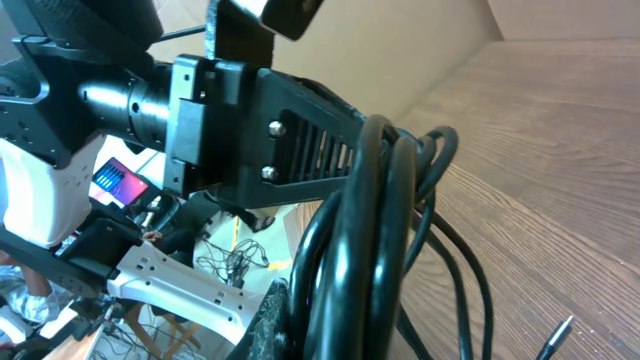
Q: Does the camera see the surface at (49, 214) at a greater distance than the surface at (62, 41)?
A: Yes
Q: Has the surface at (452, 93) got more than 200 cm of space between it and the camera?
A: No
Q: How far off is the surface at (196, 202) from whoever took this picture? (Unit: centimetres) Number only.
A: 374.4
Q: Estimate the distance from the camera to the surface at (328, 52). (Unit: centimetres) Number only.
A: 86.6
